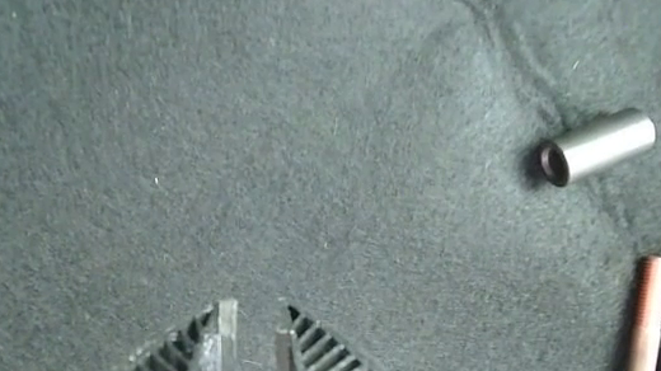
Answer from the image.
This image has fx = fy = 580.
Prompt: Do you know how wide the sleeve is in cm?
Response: 1.6 centimeters.

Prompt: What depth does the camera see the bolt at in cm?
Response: 21.1 centimeters.

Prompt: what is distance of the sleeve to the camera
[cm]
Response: 18.8 centimeters.

